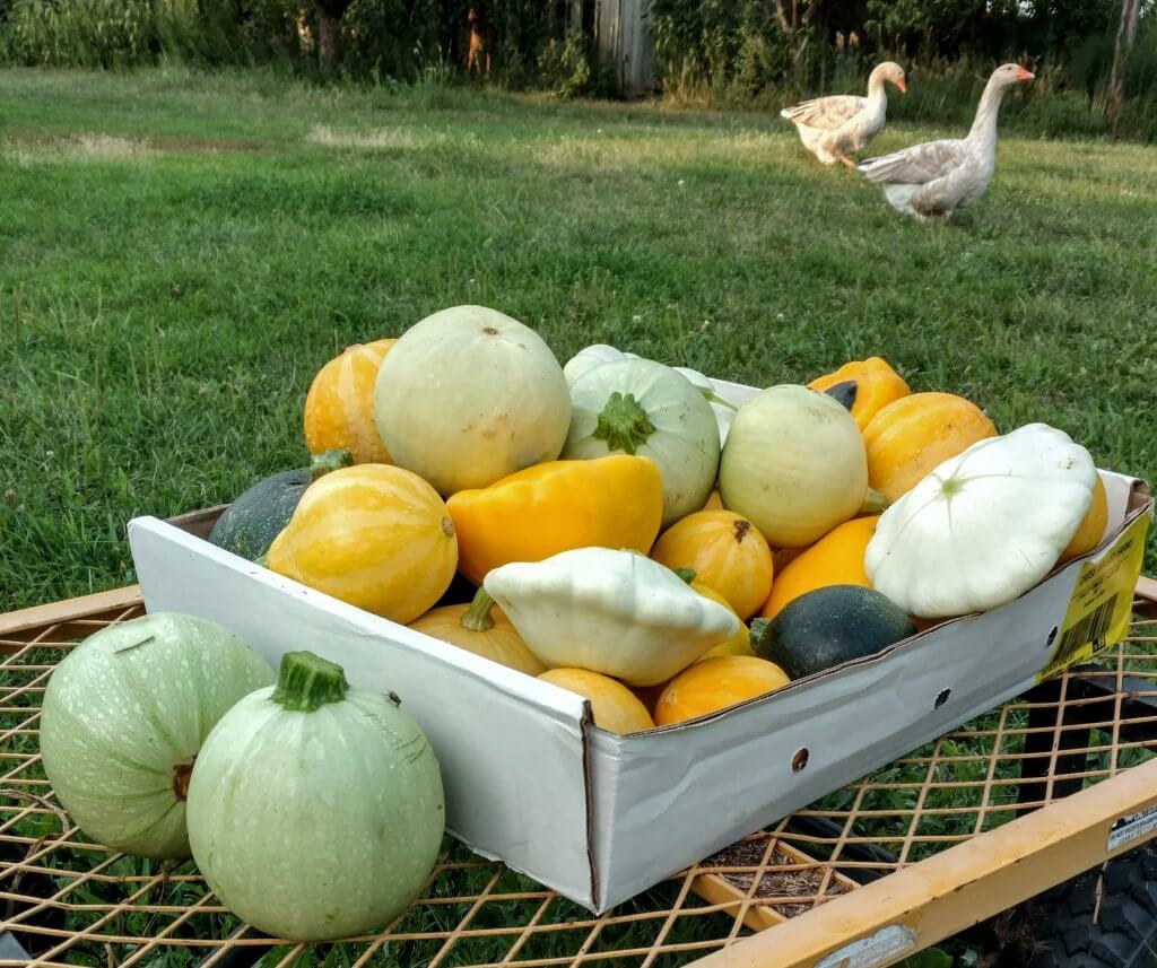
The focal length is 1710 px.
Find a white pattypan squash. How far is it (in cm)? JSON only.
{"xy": [610, 613], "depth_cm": 96.1}
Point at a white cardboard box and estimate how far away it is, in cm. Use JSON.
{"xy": [642, 777], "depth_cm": 86.7}
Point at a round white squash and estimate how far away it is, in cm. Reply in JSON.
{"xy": [316, 805], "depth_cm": 87.0}
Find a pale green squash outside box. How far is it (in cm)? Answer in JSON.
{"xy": [140, 725], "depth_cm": 94.0}
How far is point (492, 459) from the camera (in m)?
1.12
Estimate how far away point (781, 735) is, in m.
0.94
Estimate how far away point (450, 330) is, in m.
1.13
